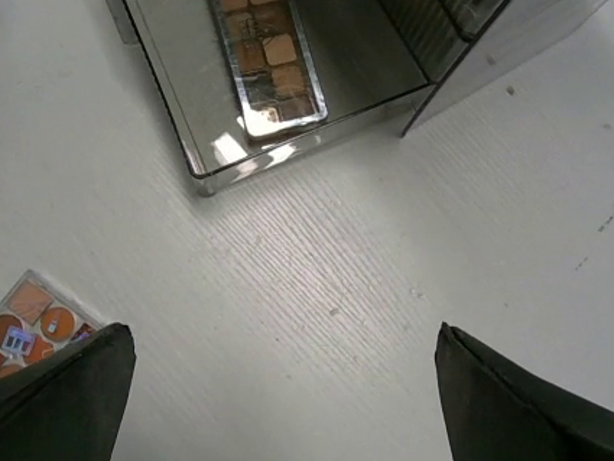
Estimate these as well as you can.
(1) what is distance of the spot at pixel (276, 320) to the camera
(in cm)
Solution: The spot at pixel (276, 320) sits about 34.7 cm away.
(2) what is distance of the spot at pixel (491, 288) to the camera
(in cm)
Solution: The spot at pixel (491, 288) sits about 36.8 cm away.
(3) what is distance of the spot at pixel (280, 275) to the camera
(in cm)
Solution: The spot at pixel (280, 275) sits about 35.3 cm away.
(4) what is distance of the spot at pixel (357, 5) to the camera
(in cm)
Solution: The spot at pixel (357, 5) sits about 39.2 cm away.
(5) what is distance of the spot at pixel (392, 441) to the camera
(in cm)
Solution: The spot at pixel (392, 441) sits about 33.9 cm away.
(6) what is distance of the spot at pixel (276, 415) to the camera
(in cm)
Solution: The spot at pixel (276, 415) sits about 33.5 cm away.
